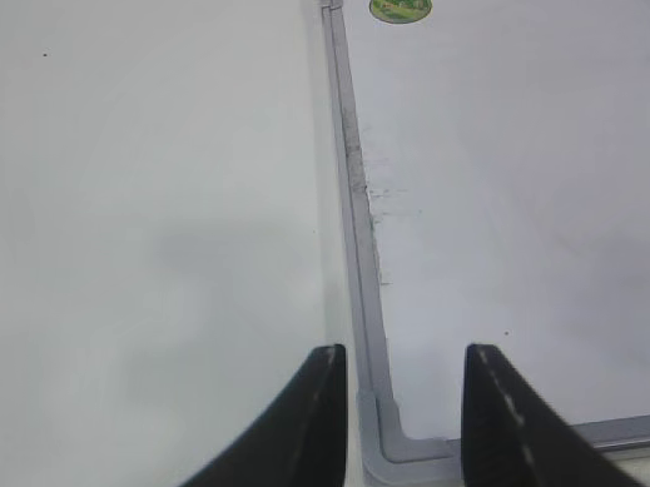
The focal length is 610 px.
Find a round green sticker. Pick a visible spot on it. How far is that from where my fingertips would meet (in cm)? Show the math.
Where the fingertips would meet: pixel (407, 408), depth ~ 12.0 cm
Round green sticker: pixel (397, 6), depth ~ 54.1 cm
Forward = object depth - fingertip depth = 54.1 - 12.0 = 42.1 cm
Right of the fingertips ~ 0.1 cm
Down from the fingertips ~ -22.8 cm
Distance = sqrt(forward**2 + right**2 + down**2) = sqrt(42.1**2 + 0.1**2 + (-22.8)**2) = 47.9 cm
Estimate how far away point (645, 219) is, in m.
0.39
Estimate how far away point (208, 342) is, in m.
0.35
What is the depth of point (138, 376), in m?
0.34
